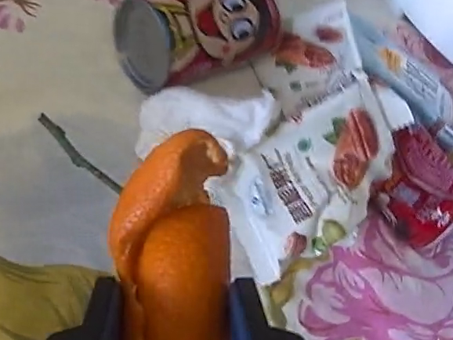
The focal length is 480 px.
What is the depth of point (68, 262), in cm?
20.5
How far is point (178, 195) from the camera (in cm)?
11.6
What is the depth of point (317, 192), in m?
0.238
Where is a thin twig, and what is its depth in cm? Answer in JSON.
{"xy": [61, 137], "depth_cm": 23.1}
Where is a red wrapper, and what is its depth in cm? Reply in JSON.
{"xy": [422, 197], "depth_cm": 24.7}
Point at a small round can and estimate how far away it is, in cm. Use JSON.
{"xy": [187, 34], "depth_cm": 22.9}
